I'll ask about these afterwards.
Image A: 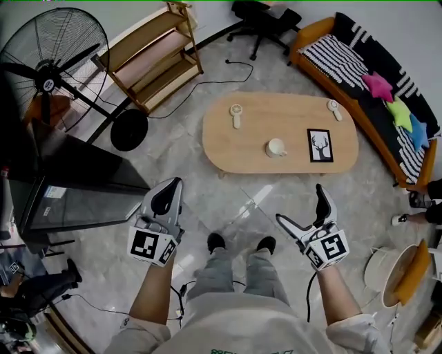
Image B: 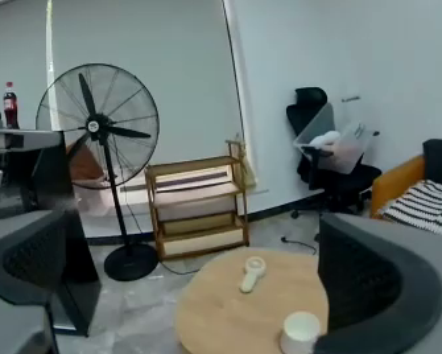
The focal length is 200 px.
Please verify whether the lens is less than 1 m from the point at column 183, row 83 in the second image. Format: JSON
{"result": false}
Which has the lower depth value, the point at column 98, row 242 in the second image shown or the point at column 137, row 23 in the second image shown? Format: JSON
{"result": "point at column 137, row 23 in the second image shown"}
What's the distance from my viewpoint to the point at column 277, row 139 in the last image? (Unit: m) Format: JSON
{"result_m": 1.73}
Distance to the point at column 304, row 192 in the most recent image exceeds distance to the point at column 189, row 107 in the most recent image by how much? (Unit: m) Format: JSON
{"result_m": 0.35}
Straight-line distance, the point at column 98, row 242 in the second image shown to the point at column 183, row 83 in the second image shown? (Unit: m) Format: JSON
{"result_m": 1.61}
